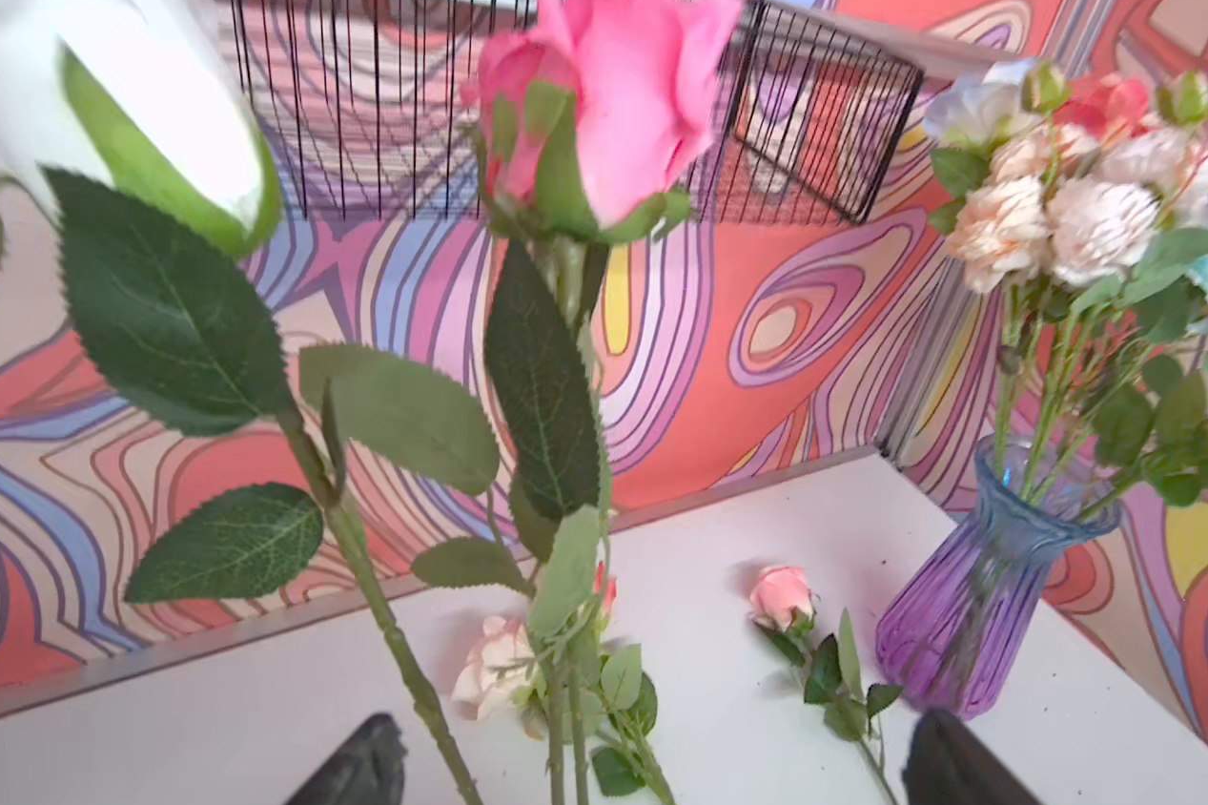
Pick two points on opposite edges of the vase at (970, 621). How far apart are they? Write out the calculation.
True span ≈ 22.2 cm
Edge pixels: (921, 710), (1054, 473)
Span in the image = √((1054 − 921)² + (710 − 473)²) = 272 px
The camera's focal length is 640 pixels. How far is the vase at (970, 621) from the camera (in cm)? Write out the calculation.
Distance from the camera = focal length × true span / span in the image = 640 × 22.2 / 272 = 52.2 cm
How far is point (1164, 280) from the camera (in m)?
0.423
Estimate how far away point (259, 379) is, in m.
0.130
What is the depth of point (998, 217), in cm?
43.1
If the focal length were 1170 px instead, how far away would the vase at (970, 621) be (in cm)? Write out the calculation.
Distance from the camera = focal length × true span / span in the image = 1170 × 22.2 / 272 = 95.5 cm
